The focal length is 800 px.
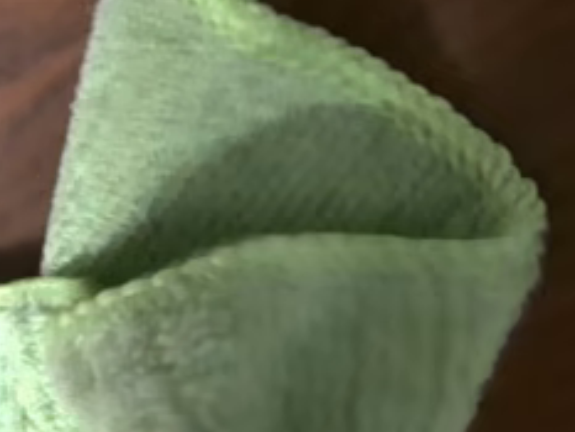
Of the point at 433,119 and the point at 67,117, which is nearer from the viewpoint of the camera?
the point at 433,119

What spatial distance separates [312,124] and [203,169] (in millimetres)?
16

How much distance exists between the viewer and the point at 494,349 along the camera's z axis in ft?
0.305

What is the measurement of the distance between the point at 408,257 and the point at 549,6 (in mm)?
30

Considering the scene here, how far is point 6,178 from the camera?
0.431ft

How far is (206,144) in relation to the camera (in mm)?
103

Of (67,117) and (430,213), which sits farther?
(67,117)

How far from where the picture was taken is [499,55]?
91 millimetres

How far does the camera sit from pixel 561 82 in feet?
0.290

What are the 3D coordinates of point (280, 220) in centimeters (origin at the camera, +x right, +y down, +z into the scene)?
(-0.1, 0.1, 10.1)

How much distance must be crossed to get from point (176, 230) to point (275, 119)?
0.068 feet

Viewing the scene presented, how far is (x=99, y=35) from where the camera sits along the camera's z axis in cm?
11.1

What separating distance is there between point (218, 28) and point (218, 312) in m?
0.035

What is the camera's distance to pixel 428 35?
0.311ft

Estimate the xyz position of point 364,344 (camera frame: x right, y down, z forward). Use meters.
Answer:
(0.009, 0.015, 0.091)

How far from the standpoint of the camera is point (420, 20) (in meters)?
0.095

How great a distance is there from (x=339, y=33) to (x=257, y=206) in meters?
0.023

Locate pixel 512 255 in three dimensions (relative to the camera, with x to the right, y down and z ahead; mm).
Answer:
(24, 4, 89)

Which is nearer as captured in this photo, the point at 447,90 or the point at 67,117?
the point at 447,90

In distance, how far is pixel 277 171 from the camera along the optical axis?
3.91 inches

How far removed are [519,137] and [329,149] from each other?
0.021 meters
